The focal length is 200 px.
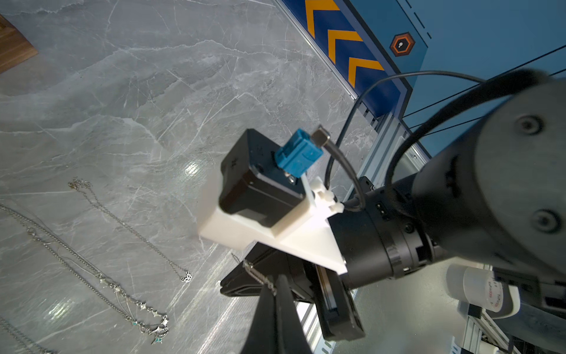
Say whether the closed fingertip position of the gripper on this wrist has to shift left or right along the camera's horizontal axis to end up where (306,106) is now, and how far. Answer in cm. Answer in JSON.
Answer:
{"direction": "right", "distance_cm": 6.3}

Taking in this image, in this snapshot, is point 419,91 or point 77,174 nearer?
point 77,174

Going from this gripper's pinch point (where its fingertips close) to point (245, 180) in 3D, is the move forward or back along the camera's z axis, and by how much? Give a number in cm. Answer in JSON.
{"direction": "back", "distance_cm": 1.8}

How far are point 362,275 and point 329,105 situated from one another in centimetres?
38.4

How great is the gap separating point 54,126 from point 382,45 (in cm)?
59.1

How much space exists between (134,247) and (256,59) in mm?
361

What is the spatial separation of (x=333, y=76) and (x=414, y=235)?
43.8 cm

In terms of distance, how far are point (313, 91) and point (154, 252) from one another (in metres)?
0.404

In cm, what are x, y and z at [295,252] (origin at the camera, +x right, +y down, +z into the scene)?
(1.0, 4.0, 10.8)

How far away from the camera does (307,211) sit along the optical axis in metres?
0.088

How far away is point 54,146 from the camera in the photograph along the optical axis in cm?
25.1

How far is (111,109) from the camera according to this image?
0.281m

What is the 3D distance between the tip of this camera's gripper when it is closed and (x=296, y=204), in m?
0.039

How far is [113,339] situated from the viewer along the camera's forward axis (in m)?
0.245

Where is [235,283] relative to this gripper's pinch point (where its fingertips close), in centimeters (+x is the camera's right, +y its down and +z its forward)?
(-3.6, 3.8, 7.5)

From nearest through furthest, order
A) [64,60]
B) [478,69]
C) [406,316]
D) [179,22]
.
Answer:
[64,60] < [179,22] < [478,69] < [406,316]

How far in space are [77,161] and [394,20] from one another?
584 millimetres

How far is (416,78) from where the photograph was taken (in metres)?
0.447

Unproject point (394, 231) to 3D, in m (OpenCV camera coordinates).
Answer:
(0.080, 0.036, 0.133)

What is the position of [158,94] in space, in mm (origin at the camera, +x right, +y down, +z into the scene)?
(-184, -115, 309)

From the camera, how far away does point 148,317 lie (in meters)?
0.262

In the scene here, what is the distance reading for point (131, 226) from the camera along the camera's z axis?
27.0cm

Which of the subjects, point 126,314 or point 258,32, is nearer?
point 126,314

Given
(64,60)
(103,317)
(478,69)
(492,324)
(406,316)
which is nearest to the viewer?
(103,317)

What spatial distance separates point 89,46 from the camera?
0.925 ft

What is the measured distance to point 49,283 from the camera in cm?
23.0
